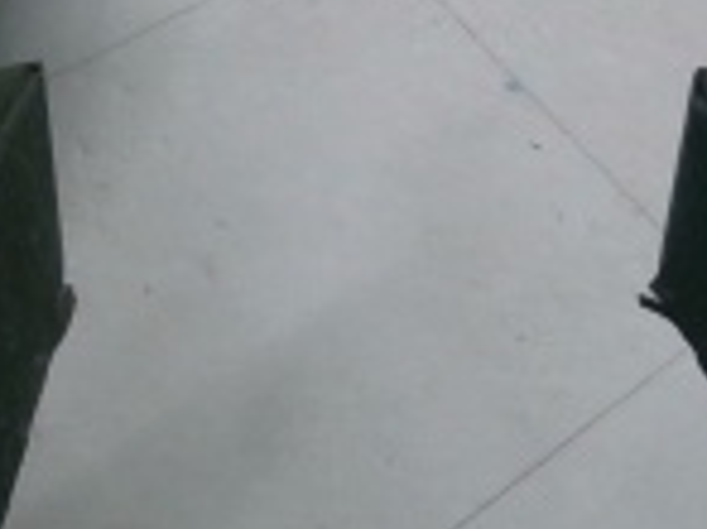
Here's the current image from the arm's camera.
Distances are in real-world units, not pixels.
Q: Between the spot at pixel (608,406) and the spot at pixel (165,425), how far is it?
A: About 2.4 inches apart.
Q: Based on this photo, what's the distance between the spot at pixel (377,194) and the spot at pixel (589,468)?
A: Close to 2.0 inches.
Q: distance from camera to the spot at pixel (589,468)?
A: Depth: 5.7 inches.
